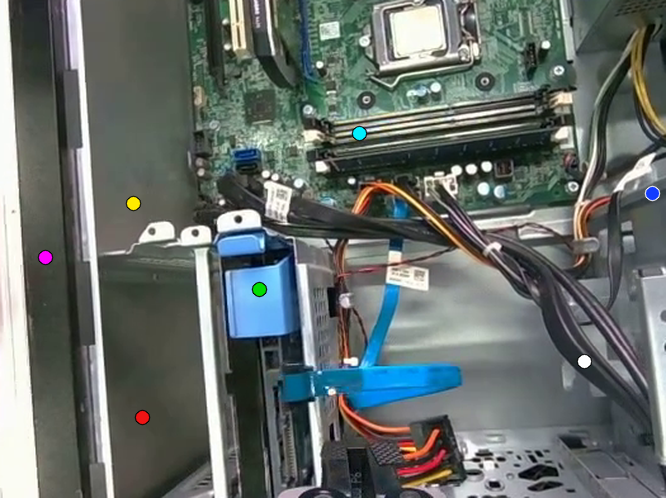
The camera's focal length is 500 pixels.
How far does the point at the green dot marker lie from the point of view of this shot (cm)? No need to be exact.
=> About 19 cm
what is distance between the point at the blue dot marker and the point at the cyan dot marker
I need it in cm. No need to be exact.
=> About 17 cm
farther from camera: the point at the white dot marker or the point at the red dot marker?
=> The point at the red dot marker
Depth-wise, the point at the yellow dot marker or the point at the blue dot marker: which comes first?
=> The point at the blue dot marker
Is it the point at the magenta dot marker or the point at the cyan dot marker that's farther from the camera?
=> The point at the cyan dot marker
